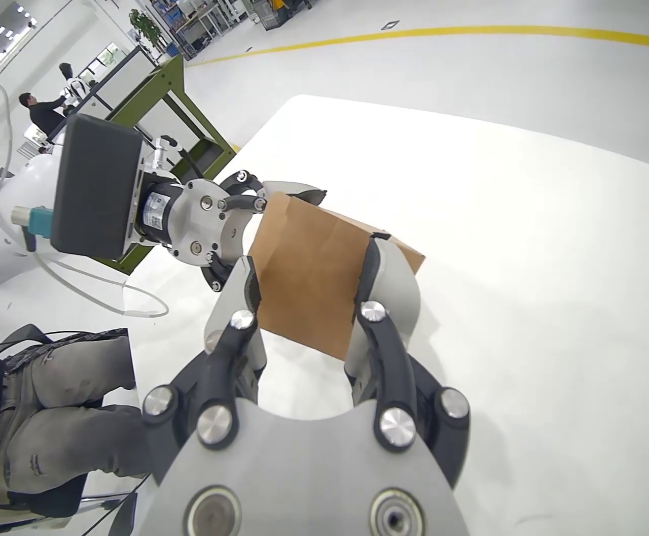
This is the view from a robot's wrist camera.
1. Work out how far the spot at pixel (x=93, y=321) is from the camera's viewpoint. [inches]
72.1 in
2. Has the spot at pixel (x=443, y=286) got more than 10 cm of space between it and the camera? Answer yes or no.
Yes
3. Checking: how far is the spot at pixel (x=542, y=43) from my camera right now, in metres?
1.071 m
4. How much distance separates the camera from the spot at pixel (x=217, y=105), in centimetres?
295.9 cm
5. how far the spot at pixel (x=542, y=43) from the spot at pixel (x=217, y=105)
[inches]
122.9 in
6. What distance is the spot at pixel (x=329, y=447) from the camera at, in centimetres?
5.6 cm
